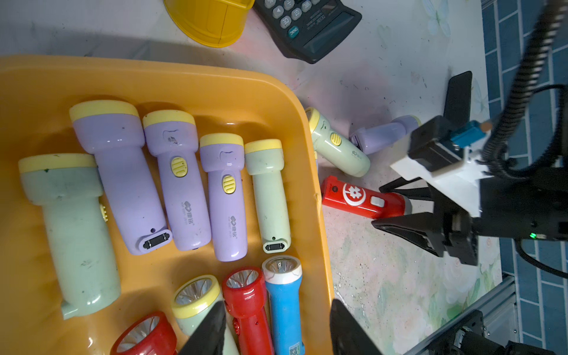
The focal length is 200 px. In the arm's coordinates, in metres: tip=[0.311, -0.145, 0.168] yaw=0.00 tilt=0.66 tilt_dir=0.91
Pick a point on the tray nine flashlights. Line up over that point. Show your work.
Tray nine flashlights: pixel (136, 269)
Going straight down, the gripper lands at: (228, 249)
Error right in the picture ≈ -0.083 m
Error up in the picture ≈ -0.019 m
Picture right, in the arm's axes = (cos(yaw), sin(yaw)) = (cos(0.00), sin(0.00)) = (1.000, 0.000)
Picture up, in the arm's axes = (-sin(yaw), cos(yaw)) = (0.000, 1.000)
Move = error right × picture right + error up × picture up = -0.083 × (1.000, 0.000) + (-0.019) × (0.000, 1.000) = (-0.083, -0.019) m
New position = tip + move = (0.311, -0.145) + (-0.083, -0.019) = (0.228, -0.164) m
Distance to move = √((-0.083)² + (-0.019)²) = 0.085 m
Lined up before moving (within 0.02 m)? 0.085 ≥ 0.02, so no
